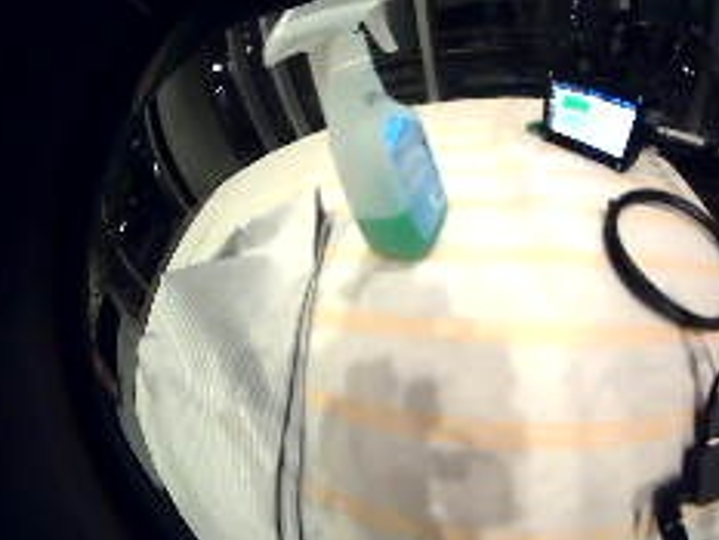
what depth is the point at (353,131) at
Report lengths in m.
0.130 meters
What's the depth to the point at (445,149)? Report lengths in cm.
27.7 centimeters
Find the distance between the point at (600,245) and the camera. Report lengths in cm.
11.6 centimeters
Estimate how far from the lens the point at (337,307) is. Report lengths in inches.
8.2 inches
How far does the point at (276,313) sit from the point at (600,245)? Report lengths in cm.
30.0 centimeters
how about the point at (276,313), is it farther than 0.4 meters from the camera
no
